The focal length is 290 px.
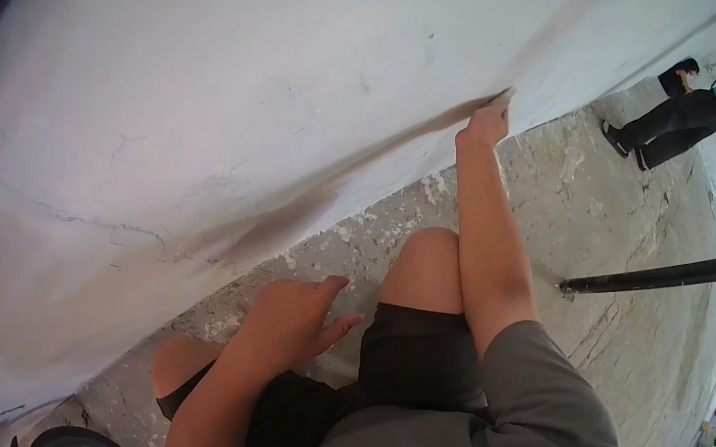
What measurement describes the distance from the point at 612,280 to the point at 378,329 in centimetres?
83.8

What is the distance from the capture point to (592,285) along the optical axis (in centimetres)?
68.2

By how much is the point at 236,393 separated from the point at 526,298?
13.52 inches

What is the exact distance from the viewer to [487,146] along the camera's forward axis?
377 millimetres

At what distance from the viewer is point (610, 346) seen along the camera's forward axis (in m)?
0.82

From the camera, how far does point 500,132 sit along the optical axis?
400 millimetres

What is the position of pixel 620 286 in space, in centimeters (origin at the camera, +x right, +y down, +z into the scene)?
(92.9, 20.1, 69.2)

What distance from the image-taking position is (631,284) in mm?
702

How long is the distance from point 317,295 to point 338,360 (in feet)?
1.67

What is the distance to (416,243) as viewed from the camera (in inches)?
15.64

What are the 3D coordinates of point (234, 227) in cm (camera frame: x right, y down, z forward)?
(-17.1, 0.3, 37.4)

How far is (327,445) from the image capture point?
0.25 metres

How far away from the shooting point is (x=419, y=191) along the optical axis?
0.84 metres

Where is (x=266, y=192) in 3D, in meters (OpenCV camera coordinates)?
(-0.111, -0.039, 0.340)

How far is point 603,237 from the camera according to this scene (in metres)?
0.94
